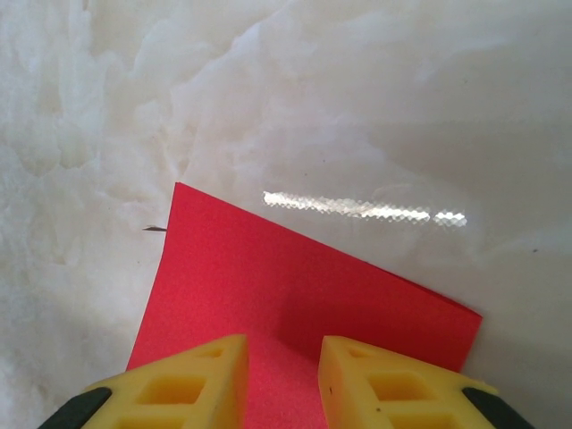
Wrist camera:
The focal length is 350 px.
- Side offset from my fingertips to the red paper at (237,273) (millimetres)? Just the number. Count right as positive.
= -15
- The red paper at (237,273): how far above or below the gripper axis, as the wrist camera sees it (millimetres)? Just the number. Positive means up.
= 11
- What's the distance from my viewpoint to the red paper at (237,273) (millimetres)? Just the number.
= 107
